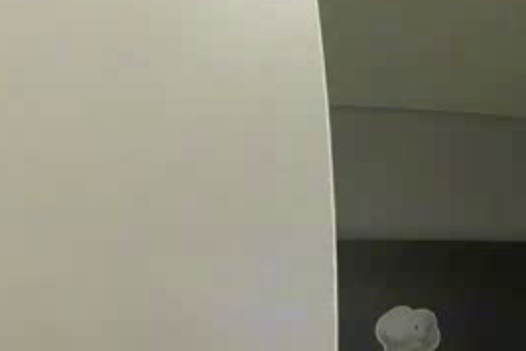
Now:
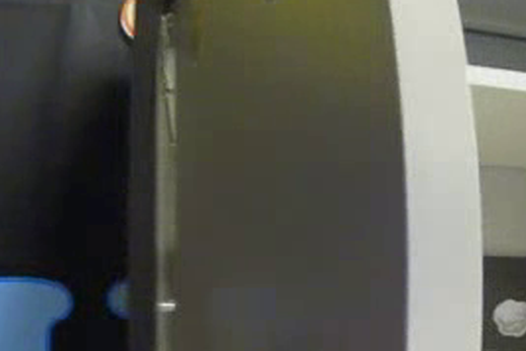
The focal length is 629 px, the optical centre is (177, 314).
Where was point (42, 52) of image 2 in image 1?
out of view
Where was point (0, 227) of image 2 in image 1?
out of view
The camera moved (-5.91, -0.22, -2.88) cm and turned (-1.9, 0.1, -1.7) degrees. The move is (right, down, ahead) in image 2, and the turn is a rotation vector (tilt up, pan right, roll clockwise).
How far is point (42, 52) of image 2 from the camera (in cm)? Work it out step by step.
Match in image 1: out of view, so can't triangulate
Estimated depth ≈ 48.2 cm
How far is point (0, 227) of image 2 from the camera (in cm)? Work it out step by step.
Match in image 1: out of view, so can't triangulate
Estimated depth ≈ 49.2 cm
